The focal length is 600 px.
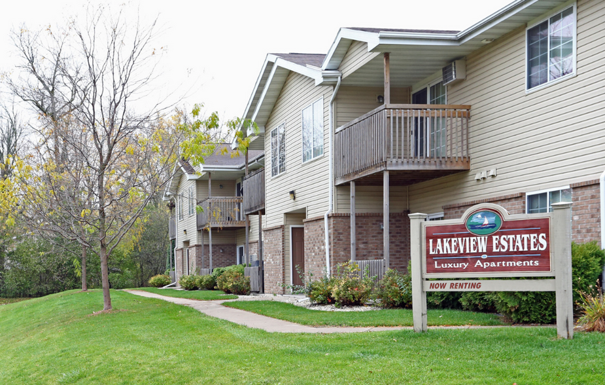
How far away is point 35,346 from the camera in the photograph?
40.0 feet

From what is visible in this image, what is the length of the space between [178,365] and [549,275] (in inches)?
195

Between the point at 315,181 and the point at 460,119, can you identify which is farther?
the point at 315,181

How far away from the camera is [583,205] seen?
1046 cm

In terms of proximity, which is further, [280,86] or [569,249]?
[280,86]

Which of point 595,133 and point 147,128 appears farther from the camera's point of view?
point 147,128

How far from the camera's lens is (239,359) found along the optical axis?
7.87 meters

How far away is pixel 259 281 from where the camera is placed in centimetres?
2273

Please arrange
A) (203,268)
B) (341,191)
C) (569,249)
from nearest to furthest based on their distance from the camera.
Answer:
(569,249) → (341,191) → (203,268)

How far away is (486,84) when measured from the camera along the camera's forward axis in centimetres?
1338

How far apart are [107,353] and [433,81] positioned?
10257 mm

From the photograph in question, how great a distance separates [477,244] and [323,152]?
966 cm

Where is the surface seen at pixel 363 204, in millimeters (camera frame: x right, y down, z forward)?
(1670, 332, 16516)

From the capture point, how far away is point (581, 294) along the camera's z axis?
936cm

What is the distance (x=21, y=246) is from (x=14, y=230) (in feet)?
5.83

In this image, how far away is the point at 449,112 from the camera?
13898 mm

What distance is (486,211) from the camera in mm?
8000

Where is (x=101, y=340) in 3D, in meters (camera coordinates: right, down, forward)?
(-3.64, 2.68, 10.87)

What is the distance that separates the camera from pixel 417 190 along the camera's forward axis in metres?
16.2

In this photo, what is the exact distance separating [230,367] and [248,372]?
361mm

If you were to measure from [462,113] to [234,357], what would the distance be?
27.5 ft

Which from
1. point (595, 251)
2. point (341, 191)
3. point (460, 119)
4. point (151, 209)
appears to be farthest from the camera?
point (151, 209)

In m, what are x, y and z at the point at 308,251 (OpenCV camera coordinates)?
(0.18, 1.79, 18.17)
